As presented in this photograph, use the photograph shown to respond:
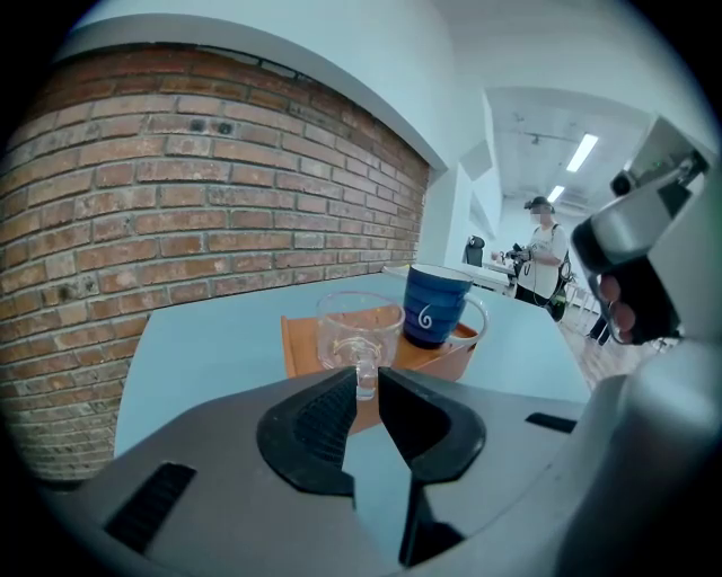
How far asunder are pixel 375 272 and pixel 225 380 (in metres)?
0.728

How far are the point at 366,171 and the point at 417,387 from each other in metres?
0.737

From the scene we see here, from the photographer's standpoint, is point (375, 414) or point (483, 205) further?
point (483, 205)

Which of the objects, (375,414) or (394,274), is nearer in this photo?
(375,414)

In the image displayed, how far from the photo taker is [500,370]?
24.2 cm

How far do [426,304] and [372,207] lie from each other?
0.635m

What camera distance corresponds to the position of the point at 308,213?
1.650ft

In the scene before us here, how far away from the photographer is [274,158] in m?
0.372

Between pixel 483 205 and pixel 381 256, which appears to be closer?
pixel 381 256

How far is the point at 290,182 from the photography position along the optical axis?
428mm

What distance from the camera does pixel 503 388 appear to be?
0.202 m

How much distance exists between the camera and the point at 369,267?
79.2 cm

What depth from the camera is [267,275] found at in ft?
1.532

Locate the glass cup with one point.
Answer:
(359, 328)

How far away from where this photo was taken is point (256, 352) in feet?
0.776

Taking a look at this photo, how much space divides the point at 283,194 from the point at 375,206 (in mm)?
400

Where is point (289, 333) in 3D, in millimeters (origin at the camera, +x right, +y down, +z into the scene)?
(-87, 55, 185)

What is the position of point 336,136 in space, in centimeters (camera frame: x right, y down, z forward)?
(-9.4, -51.3, 47.0)
